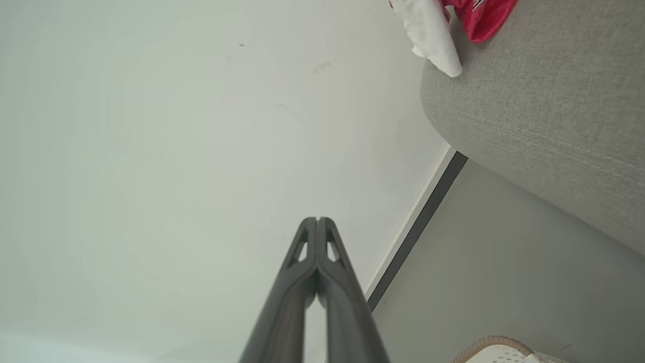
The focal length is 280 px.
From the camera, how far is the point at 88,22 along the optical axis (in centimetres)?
50.9

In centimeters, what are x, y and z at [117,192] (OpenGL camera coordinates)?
(-48.7, -2.7, -63.7)

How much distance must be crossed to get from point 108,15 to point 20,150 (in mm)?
357

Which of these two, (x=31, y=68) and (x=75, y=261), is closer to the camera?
(x=31, y=68)

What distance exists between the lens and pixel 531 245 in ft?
1.63

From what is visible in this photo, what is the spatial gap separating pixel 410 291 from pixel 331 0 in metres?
0.74

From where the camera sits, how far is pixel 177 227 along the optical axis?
694 millimetres

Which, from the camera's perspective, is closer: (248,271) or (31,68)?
(31,68)

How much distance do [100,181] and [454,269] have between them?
0.86 metres

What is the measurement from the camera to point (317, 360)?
96.9 centimetres

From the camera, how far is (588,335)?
366 mm

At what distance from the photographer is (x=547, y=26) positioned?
19.7 centimetres

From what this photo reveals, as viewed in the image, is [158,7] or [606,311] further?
[158,7]

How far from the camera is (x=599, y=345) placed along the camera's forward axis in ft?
1.14

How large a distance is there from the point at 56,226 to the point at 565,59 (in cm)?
95.8

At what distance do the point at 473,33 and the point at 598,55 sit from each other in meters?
0.11

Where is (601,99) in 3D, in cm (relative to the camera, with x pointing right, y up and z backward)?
(16.6, 4.9, -16.0)

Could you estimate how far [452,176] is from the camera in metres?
0.73

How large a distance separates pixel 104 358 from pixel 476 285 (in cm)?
116.4

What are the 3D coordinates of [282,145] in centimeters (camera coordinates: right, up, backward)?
(-9.4, 8.3, -64.9)

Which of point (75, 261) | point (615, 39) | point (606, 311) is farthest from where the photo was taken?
point (75, 261)

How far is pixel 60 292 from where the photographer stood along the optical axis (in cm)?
71.0

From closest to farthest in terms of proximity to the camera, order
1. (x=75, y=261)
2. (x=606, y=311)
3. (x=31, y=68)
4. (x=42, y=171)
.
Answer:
1. (x=606, y=311)
2. (x=31, y=68)
3. (x=42, y=171)
4. (x=75, y=261)
